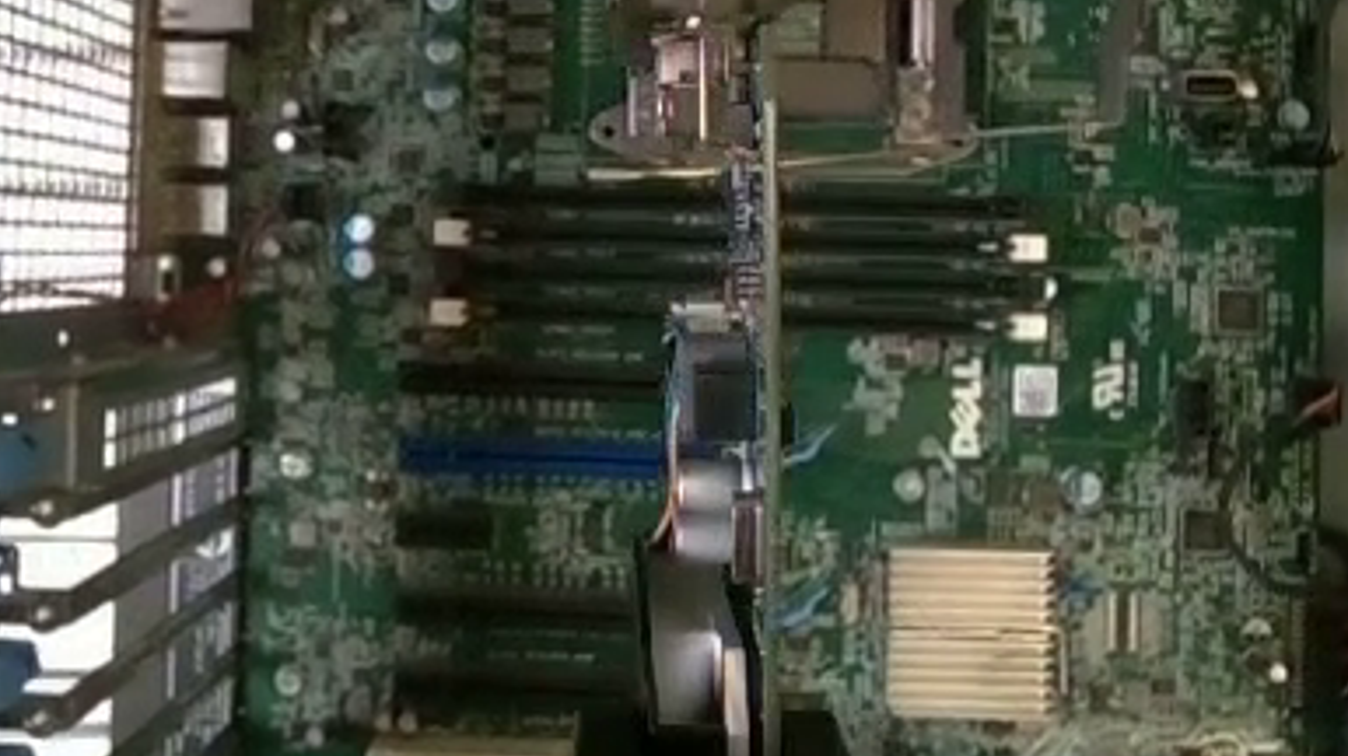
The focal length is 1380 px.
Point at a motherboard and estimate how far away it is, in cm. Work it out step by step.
Position in the image: (1048, 313)
Opposite edges: (223, 276), (1319, 289)
Apparent span = sqrt((1319 - 223)^2 + (289 - 276)^2) = 1096 px
Actual span: about 29.2 cm
Distance from the camera = focal length * actual span / apparent span = 1380 * 29.2 / 1096 = 36.8 cm
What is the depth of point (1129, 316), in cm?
36.6
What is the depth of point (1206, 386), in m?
0.364
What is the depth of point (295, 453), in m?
0.376
